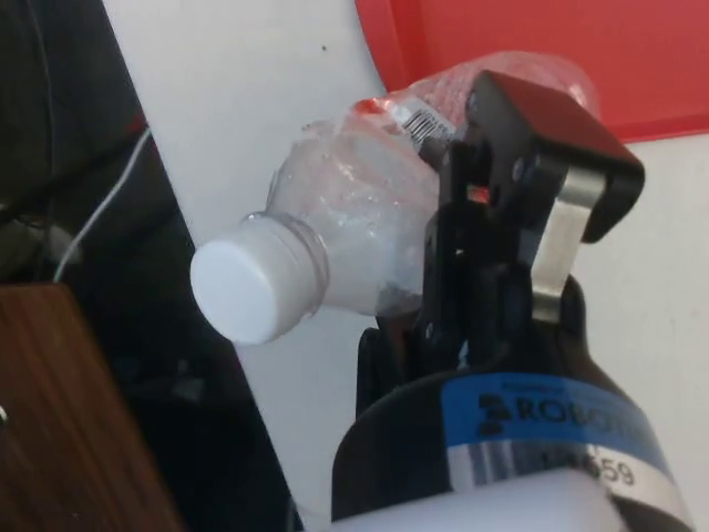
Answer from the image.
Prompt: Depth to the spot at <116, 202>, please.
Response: ~1525 mm

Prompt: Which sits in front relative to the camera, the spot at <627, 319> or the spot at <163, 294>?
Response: the spot at <627, 319>

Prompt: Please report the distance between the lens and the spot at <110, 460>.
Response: ~857 mm

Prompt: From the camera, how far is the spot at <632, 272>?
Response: ~503 mm

